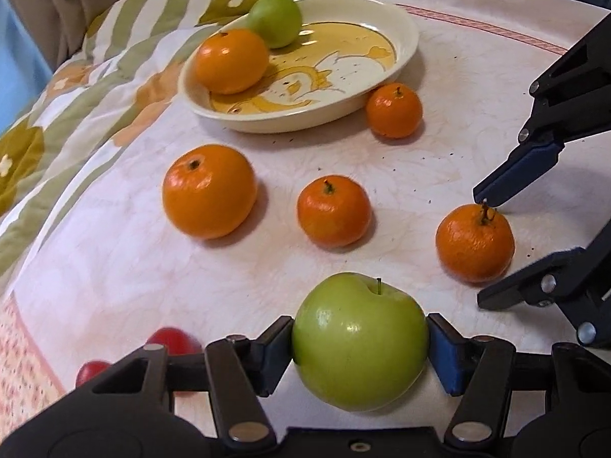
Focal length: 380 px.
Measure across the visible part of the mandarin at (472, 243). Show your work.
Real size ≈ 3.8 cm
Edges: (437, 257), (511, 230)
Size in the image = sqrt((511 - 437)^2 + (257 - 230)^2) = 79 px
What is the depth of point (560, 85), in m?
0.15
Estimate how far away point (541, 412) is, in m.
0.15
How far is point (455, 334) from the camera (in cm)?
12.0
